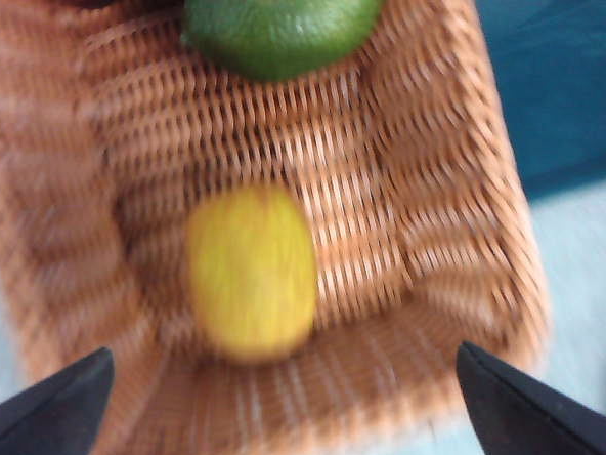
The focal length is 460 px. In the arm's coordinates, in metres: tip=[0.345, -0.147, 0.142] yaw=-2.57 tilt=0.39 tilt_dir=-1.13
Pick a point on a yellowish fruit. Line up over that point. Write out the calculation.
Yellowish fruit: pixel (251, 271)
Where the gripper would land: (282, 325)
Offset right in the picture ≈ -0.012 m
Offset up in the picture ≈ 0.022 m
Picture right, in the arm's axes = (cos(yaw), sin(yaw)) = (cos(-2.57), sin(-2.57)) = (-0.841, -0.541)
Picture up, in the arm's axes = (-sin(yaw), cos(yaw)) = (0.541, -0.841)
Move = offset right × picture right + offset up × picture up = -0.012 × (-0.841, -0.541) + 0.022 × (0.541, -0.841) = (0.022, -0.012) m
Goal = tip + move = (0.345, -0.147) + (0.022, -0.012) = (0.367, -0.159) m
Length of the move = √(0.022² + (-0.012)²) = 0.025 m
Lined up before moving (within 0.02 m)? 0.025 ≥ 0.02, so no
